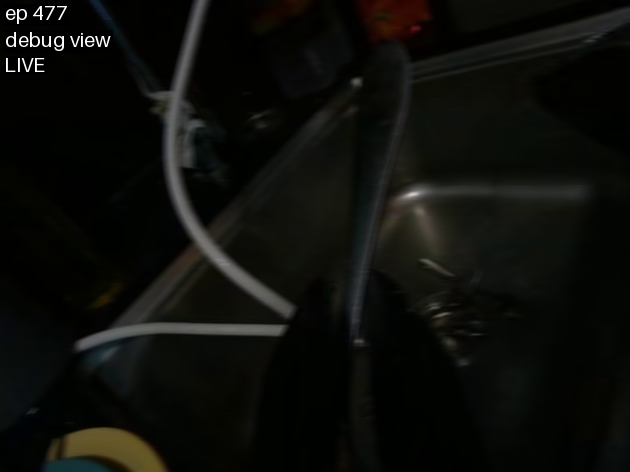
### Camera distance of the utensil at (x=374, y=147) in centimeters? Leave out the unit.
11.1

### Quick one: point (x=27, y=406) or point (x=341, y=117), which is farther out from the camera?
point (x=341, y=117)

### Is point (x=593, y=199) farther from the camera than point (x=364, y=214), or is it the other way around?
point (x=593, y=199)

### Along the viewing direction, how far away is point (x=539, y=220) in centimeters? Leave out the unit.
51.8

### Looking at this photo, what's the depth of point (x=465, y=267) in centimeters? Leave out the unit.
53.2

